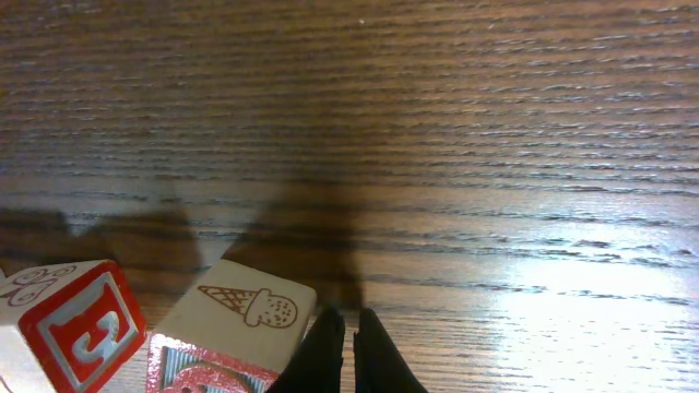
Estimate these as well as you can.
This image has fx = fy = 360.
Prompt: How far away does the surface at (404, 91) sit from the point where this was shot?
Response: 3.1 inches

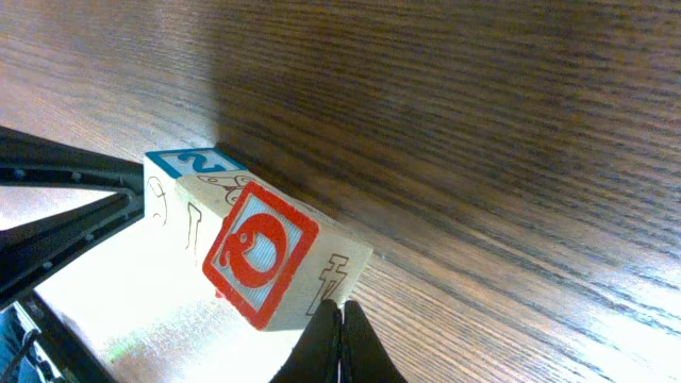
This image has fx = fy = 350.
Prompt: How far away does the surface at (251, 40) sit from the point where this was shot?
Response: 4.8 inches

